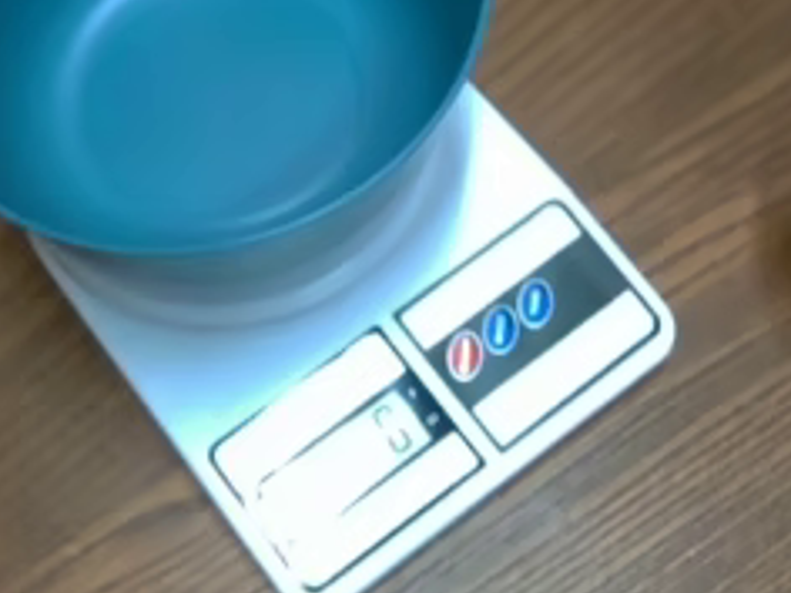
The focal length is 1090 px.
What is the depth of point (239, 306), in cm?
34.0
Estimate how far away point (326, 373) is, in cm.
34.3
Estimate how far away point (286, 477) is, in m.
0.336
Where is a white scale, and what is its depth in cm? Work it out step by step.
Pixel: (360, 380)
Opposite edges: (172, 438), (548, 169)
Size in the image = √((548 − 172)² + (438 − 169)²) = 462 px
Physical size ≈ 15.1 cm
Distance = focal length × physical size ÷ size in the image = 1090 × 15.1 ÷ 462 = 35.6 cm
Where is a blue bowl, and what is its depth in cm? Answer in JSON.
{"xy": [189, 1], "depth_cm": 36.5}
